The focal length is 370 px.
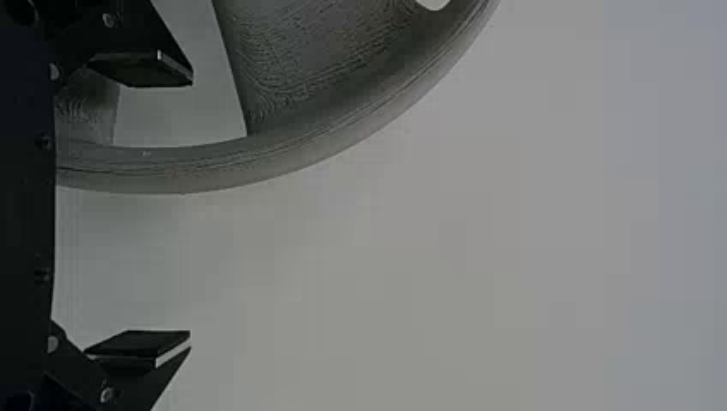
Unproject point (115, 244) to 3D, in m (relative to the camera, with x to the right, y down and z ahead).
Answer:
(-0.152, 0.021, 0.224)

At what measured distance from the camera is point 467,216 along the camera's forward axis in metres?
0.23

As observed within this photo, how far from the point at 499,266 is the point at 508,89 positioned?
0.11m

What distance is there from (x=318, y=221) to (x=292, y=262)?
1.18 inches

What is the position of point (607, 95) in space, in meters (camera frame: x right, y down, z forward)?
(0.149, -0.070, 0.225)

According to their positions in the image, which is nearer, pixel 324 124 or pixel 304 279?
pixel 324 124

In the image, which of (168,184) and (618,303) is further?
(618,303)

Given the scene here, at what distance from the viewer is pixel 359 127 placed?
11.3 cm

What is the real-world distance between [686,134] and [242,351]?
0.31m

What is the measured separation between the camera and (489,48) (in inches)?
8.72

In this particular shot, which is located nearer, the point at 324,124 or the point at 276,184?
the point at 324,124

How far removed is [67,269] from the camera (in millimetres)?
224

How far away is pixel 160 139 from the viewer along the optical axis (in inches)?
8.70

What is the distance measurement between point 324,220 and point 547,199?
13.8 centimetres

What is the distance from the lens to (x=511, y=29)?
0.726 feet

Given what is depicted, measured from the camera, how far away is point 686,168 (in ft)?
0.75

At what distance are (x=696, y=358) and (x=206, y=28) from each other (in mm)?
370

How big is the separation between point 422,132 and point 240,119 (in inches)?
4.31

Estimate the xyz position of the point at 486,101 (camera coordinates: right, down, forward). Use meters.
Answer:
(0.073, -0.065, 0.224)

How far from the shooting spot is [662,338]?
23.5 cm

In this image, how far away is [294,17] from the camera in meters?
0.14
